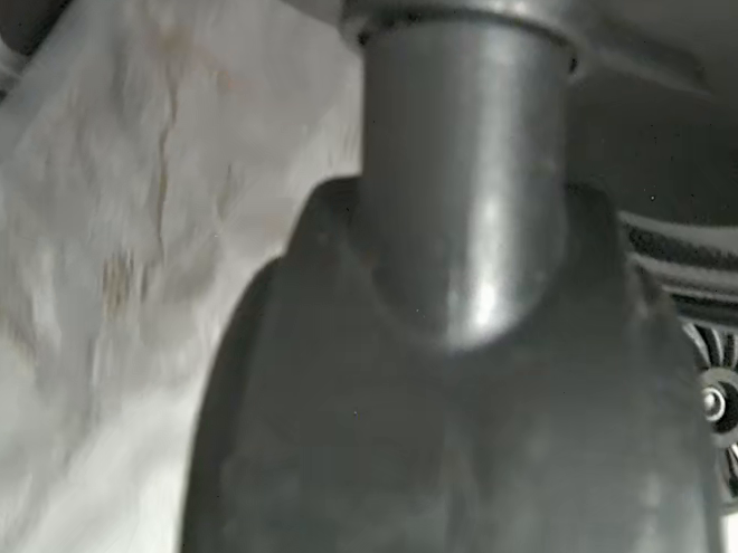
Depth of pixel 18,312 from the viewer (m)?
0.347 m
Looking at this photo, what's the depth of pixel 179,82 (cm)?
31.9 cm
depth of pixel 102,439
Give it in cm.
32.6 cm
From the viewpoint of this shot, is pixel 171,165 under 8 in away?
No
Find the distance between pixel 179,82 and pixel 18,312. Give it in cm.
11.5 cm
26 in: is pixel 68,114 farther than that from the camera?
No
